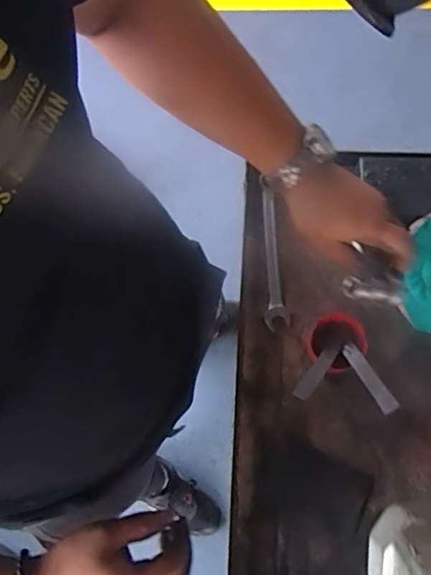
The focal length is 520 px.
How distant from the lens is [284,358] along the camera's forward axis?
61.7cm

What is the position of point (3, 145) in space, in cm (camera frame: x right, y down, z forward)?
(-9.2, -6.3, 23.5)

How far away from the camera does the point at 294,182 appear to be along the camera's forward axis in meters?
0.480

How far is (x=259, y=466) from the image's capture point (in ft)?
1.904

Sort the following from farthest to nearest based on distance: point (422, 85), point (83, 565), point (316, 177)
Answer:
point (422, 85) > point (316, 177) > point (83, 565)

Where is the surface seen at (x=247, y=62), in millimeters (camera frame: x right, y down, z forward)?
(30, -200, 459)

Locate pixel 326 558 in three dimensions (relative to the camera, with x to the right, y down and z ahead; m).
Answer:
(0.120, 0.292, 0.548)

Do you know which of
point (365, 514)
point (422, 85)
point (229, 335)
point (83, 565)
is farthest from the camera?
point (422, 85)

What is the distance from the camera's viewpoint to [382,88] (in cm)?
175.4

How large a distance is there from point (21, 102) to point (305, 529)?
0.511 m

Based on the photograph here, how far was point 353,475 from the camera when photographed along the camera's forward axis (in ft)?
1.902

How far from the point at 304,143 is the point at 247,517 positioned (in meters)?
0.398

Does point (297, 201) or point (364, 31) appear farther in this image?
point (364, 31)

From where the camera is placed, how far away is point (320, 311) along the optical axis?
0.630 meters

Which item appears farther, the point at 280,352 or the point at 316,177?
the point at 280,352

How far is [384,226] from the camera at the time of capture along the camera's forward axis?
471 mm

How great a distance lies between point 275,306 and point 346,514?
0.815ft

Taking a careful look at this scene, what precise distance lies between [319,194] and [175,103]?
0.157 metres

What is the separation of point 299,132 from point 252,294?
0.226 metres

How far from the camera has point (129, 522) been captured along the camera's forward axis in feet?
1.457

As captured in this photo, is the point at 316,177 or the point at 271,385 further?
the point at 271,385

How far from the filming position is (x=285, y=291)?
0.639 meters

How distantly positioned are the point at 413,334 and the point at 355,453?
16.1 centimetres
